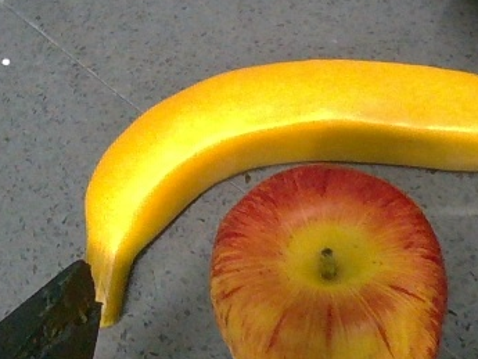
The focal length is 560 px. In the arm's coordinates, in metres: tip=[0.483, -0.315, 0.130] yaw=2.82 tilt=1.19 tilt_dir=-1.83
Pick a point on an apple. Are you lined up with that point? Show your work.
Apple: at (327, 289)
Spot straight below the gripper: (325, 336)
Error right in the picture ~ 0.001 m
Error up in the picture ~ 0.013 m
Picture right, in the arm's axes = (cos(yaw), sin(yaw)) = (cos(2.82), sin(2.82)) = (-0.949, 0.316)
Picture up, in the arm's axes = (-sin(yaw), cos(yaw)) = (-0.316, -0.949)
Move = error right * picture right + error up * picture up = 0.001 * (-0.949, 0.316) + 0.013 * (-0.316, -0.949) = (-0.005, -0.012) m
Target = tip + move = (0.483, -0.315) + (-0.005, -0.012) = (0.478, -0.327) m
Length of the move = sqrt((-0.005)**2 + (-0.012)**2) = 0.013 m
Lined up (within 0.02 m)? 0.013 < 0.02, so yes
